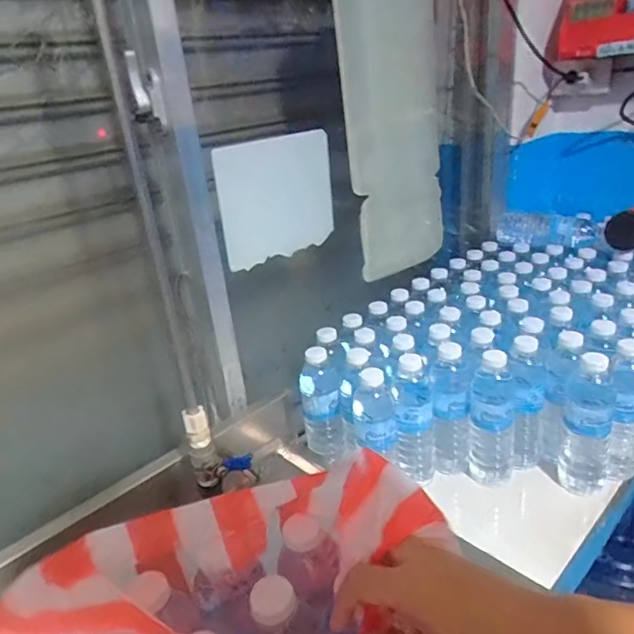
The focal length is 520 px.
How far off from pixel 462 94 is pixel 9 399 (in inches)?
37.51

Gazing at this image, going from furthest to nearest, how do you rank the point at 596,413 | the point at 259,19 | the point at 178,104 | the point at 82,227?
the point at 259,19, the point at 82,227, the point at 596,413, the point at 178,104

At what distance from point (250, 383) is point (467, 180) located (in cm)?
71.0

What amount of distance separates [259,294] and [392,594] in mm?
504

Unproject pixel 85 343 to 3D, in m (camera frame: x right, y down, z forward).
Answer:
(-0.317, 0.036, 0.714)

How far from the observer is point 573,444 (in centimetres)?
70.0

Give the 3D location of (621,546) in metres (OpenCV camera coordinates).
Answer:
(0.679, 0.512, 1.162)

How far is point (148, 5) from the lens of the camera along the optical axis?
1.831 ft

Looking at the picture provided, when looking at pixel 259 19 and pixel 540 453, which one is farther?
pixel 259 19

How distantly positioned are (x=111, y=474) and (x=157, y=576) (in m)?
0.313

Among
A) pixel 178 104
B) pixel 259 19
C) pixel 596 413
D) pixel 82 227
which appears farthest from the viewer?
pixel 259 19

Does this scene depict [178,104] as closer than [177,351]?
Yes

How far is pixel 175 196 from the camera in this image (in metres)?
0.649

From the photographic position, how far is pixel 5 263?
741 mm

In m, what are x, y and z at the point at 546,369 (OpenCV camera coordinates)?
(0.332, 0.076, 0.754)

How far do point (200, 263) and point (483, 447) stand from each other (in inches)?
18.36

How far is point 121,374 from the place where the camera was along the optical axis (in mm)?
710

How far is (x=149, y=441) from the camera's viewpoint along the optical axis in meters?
0.693

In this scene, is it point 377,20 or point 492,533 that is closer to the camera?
point 492,533

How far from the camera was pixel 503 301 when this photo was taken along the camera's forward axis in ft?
2.834

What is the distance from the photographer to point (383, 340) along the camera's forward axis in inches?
34.42

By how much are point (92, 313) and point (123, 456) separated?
0.208 m

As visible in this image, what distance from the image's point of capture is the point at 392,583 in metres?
0.312
